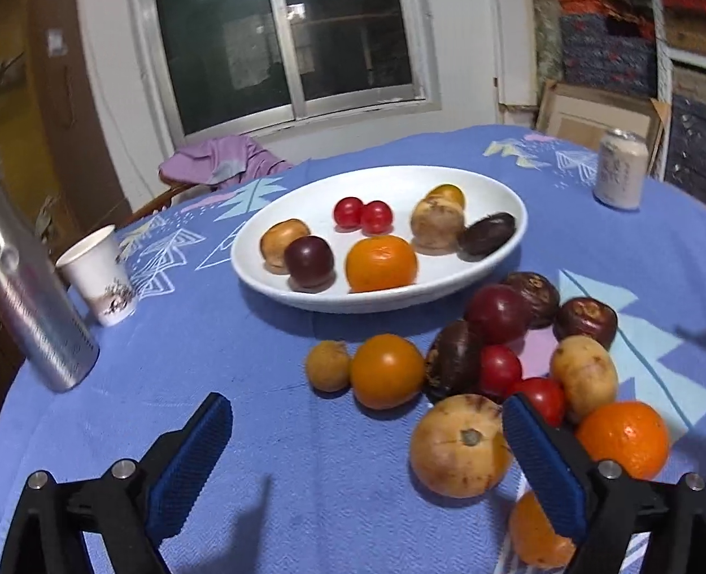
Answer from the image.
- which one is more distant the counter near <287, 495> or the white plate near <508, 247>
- The white plate
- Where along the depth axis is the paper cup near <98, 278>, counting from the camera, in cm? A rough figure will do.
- 27 cm
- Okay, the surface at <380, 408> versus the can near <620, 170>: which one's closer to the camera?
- The surface at <380, 408>
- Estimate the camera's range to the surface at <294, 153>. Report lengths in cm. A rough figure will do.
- 133 cm
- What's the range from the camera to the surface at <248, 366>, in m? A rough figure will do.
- 0.22 m
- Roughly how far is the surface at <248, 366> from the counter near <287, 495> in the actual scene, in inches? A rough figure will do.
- 4 in
